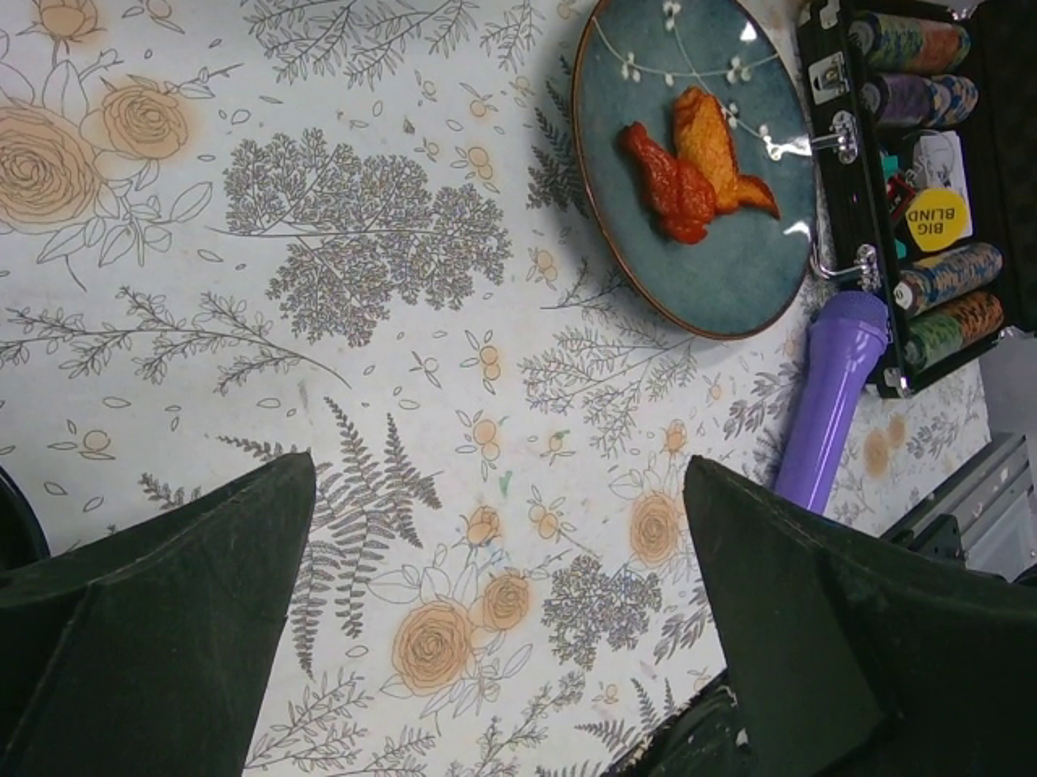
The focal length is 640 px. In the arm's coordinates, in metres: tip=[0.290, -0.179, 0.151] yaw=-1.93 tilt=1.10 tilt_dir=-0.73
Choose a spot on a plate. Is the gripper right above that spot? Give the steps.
Plate: pixel (725, 287)
Where the gripper would land: (313, 465)
Gap right in the picture ≈ 0.238 m
Gap up in the picture ≈ 0.108 m
Picture right, in the arm's axes = (cos(yaw), sin(yaw)) = (cos(-1.93), sin(-1.93)) = (-0.352, -0.936)
Picture up, in the arm's axes = (-sin(yaw), cos(yaw)) = (0.936, -0.352)
Move = gap right · picture right + gap up · picture up = 0.238 · (-0.352, -0.936) + 0.108 · (0.936, -0.352) = (0.017, -0.261) m
Goal = tip + move = (0.290, -0.179) + (0.017, -0.261) = (0.307, -0.440) m
Distance to move = √(0.017² + (-0.261)²) = 0.262 m
Lined up (within 0.02 m)? 0.262 ≥ 0.02, so no
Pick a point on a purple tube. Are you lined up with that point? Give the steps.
Purple tube: pixel (851, 331)
Where the gripper would land: (313, 465)
Gap right in the picture ≈ 0.344 m
Gap up in the picture ≈ 0.090 m
Picture right, in the arm's axes = (cos(yaw), sin(yaw)) = (cos(-1.93), sin(-1.93)) = (-0.352, -0.936)
Picture up, in the arm's axes = (-sin(yaw), cos(yaw)) = (0.936, -0.352)
Move = gap right · picture right + gap up · picture up = 0.344 · (-0.352, -0.936) + 0.090 · (0.936, -0.352) = (-0.037, -0.354) m
Goal = tip + move = (0.290, -0.179) + (-0.037, -0.354) = (0.253, -0.533) m
Distance to move = √((-0.037)² + (-0.354)²) = 0.356 m
Lined up (within 0.02 m)? 0.356 ≥ 0.02, so no
